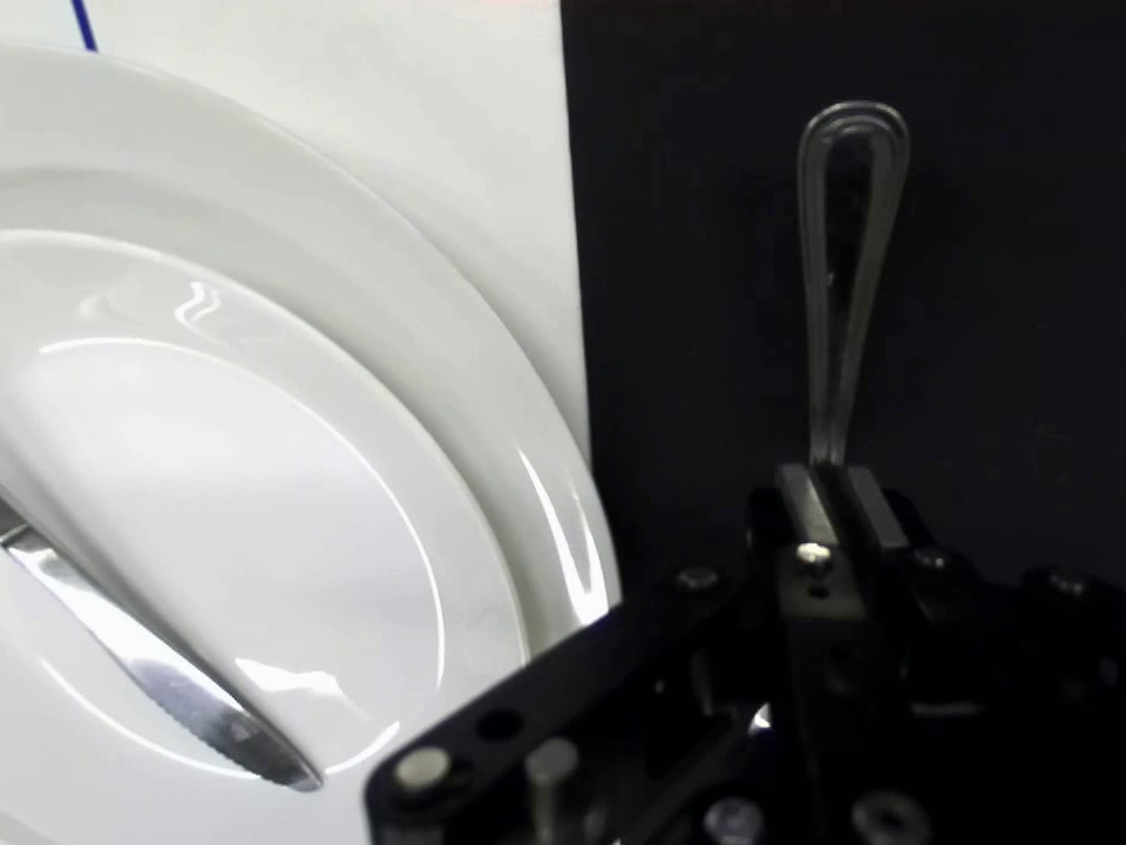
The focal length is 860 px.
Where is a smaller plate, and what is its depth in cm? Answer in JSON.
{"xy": [197, 444], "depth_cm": 20.8}
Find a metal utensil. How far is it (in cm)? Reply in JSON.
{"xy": [854, 121], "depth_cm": 16.9}
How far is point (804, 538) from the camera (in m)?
0.143
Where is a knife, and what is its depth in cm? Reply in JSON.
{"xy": [188, 690], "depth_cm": 22.9}
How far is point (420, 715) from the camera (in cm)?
23.3
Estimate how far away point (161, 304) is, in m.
0.188
